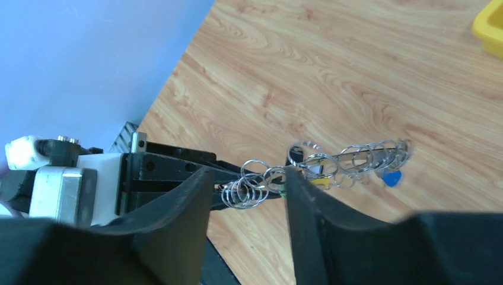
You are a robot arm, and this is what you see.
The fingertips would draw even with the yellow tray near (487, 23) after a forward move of 20 cm.
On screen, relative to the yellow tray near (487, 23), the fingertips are lower.
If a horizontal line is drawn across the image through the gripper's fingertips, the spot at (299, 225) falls below it.
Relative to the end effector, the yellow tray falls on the right.
